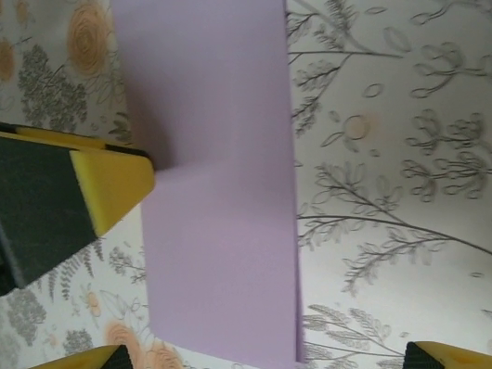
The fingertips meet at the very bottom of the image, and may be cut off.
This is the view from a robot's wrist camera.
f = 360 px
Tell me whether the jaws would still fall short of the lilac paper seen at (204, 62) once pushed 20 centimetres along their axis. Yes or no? No
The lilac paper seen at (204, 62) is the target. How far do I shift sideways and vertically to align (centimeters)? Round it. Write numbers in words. Left: three centimetres; up: seven centimetres
